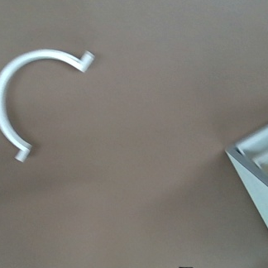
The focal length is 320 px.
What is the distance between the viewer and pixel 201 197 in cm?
58.0

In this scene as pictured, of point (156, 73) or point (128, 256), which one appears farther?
point (128, 256)

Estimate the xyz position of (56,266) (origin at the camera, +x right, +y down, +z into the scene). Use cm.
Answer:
(-14.6, 24.9, 58.0)

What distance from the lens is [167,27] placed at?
485mm

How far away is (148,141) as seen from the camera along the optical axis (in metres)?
0.53

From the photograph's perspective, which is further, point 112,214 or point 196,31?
point 112,214

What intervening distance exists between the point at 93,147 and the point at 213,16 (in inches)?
10.51

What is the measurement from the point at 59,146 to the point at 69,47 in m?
0.15

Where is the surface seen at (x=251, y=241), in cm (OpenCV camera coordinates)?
(22.6, 20.8, 62.6)

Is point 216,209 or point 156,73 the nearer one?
point 156,73

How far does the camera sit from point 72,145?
20.29 inches

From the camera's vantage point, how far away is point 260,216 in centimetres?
61.0

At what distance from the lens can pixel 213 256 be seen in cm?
62.4

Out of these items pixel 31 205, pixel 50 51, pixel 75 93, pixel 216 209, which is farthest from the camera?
pixel 216 209

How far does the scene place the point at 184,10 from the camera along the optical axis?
48.2 centimetres

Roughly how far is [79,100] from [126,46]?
0.348 ft

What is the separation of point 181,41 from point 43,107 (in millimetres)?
231

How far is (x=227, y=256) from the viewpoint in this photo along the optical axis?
62.9 centimetres

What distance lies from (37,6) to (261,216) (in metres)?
0.52

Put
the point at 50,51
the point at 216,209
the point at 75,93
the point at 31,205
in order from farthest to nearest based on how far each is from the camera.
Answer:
the point at 216,209 → the point at 31,205 → the point at 75,93 → the point at 50,51

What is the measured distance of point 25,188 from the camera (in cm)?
52.5

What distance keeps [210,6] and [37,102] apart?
29.1cm

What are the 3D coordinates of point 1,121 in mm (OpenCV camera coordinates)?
(-200, -18, 469)
